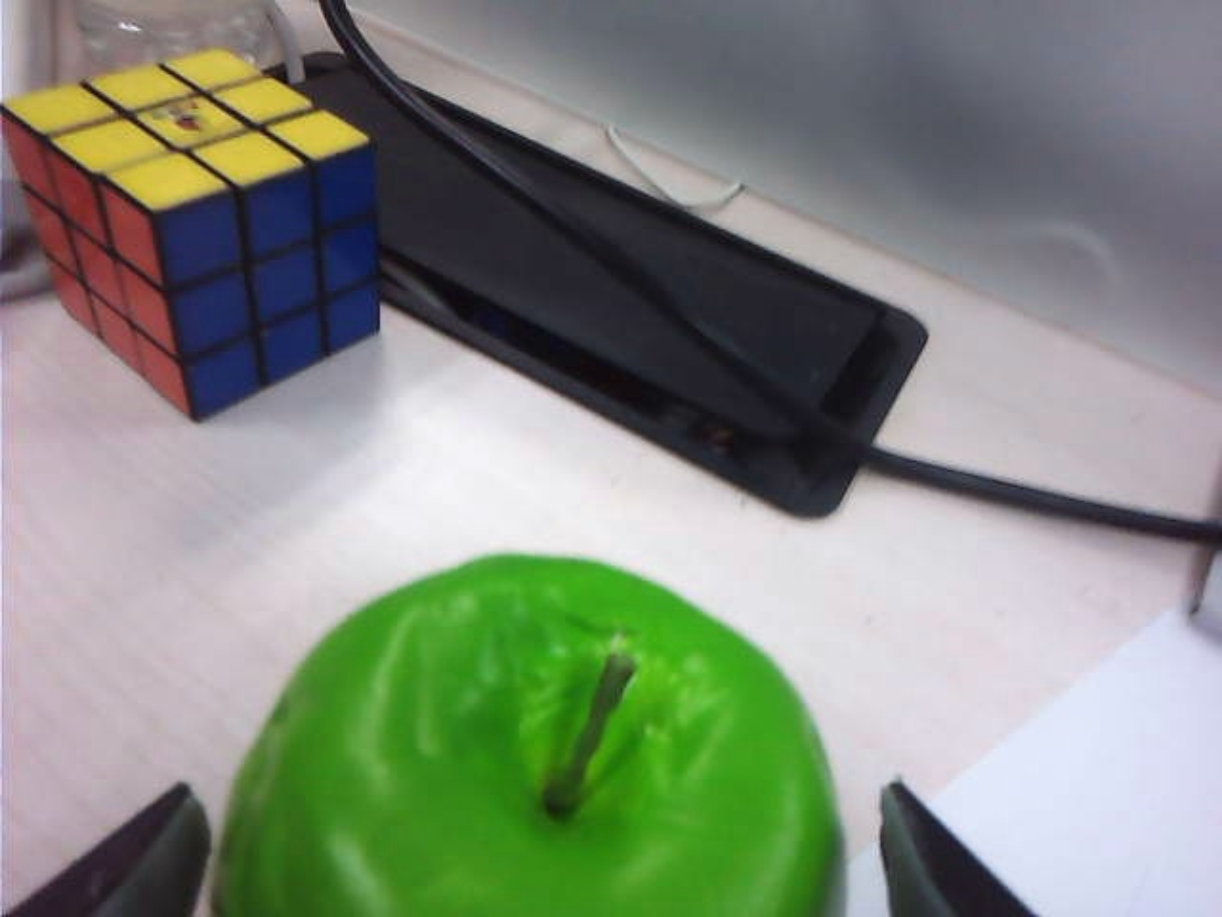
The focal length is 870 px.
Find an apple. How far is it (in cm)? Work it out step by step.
Pixel: (535, 755)
Opposite edges: (258, 735), (818, 735)
Size in the image = 818 − 258 = 560 px
True size ≈ 6.8 cm
Depth = focal length × true size / size in the image = 870 × 6.8 / 560 = 10.6 cm
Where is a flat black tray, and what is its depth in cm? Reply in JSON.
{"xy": [652, 335], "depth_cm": 25.3}
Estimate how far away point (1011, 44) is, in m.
0.27
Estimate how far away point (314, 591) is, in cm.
18.2
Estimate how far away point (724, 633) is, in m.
0.12
